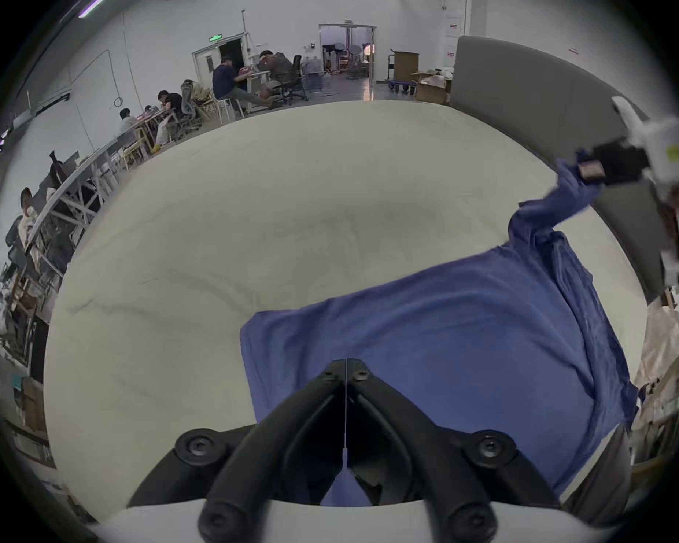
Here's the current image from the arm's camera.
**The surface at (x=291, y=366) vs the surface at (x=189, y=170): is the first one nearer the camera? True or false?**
True.

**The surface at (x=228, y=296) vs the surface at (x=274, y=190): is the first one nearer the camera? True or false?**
True.

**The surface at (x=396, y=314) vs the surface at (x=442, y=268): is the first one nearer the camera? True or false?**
True.

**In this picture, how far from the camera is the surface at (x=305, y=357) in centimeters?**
19.1 centimeters.

